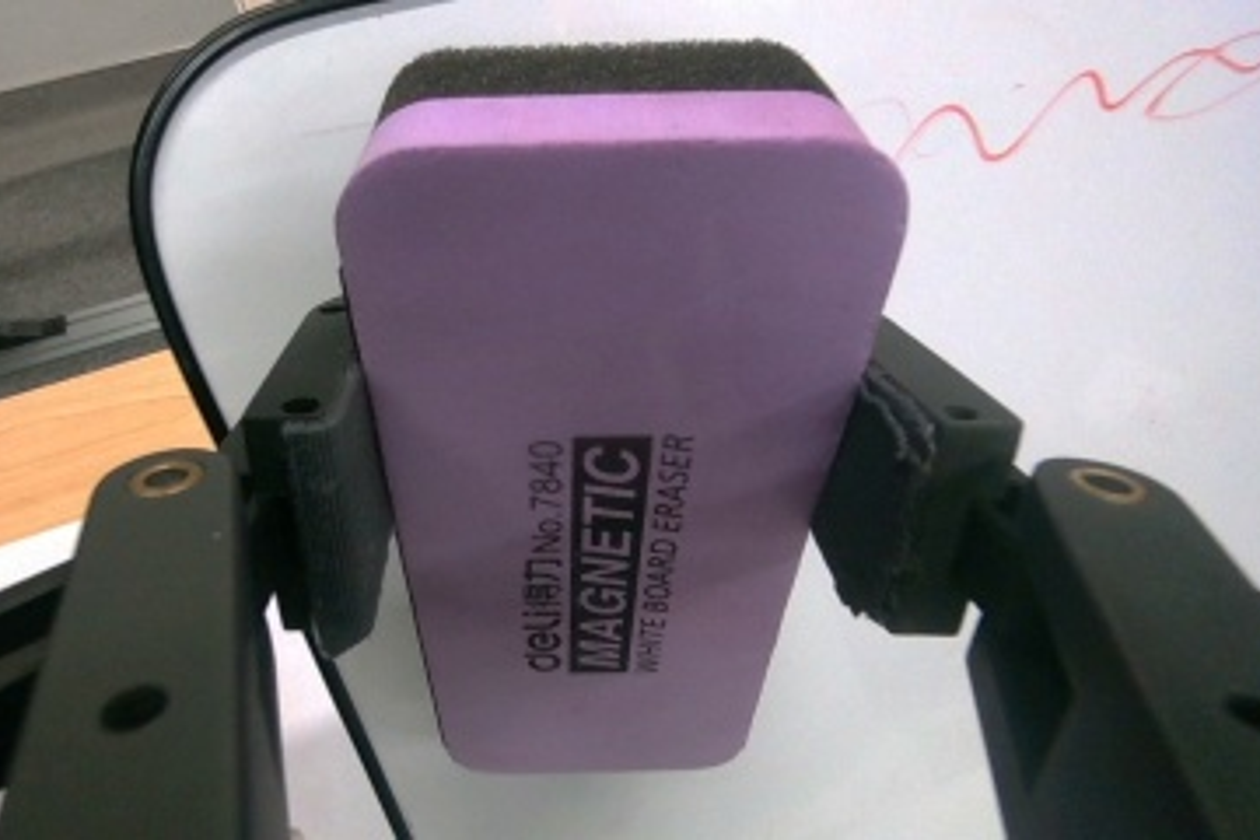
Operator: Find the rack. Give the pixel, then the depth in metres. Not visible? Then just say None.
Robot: None
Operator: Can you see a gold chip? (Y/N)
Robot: N.
